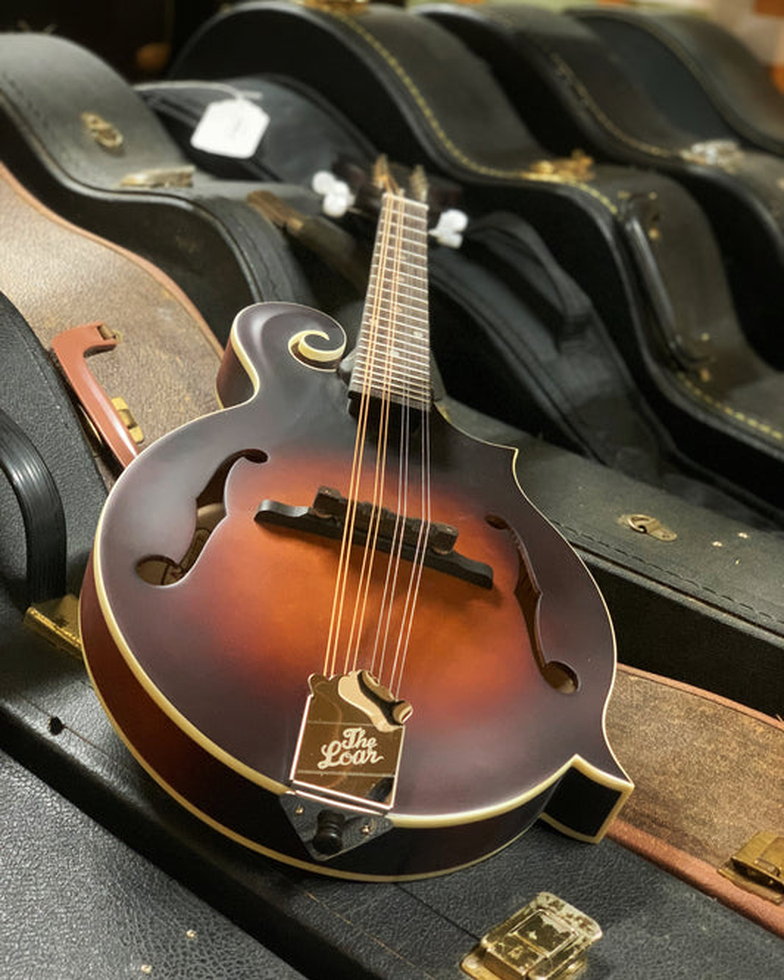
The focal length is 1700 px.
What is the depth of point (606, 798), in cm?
76.3
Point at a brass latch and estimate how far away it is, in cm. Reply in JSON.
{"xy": [161, 177], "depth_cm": 113.7}
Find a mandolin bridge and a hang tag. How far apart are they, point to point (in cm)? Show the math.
Mandolin bridge: pixel (380, 531), depth ≈ 80.5 cm
Hang tag: pixel (231, 128), depth ≈ 125.2 cm
Difference across the image ≈ 30.7 cm
Depth difference = 125.2 - 80.5 = 44.7 cm
Straight-line distance = √(difference across the image² + depth difference²) = √(30.7² + 44.7²) = 54.2 cm
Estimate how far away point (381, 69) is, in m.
1.374
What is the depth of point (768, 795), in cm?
85.9
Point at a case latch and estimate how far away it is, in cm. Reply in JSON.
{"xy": [534, 943], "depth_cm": 74.4}
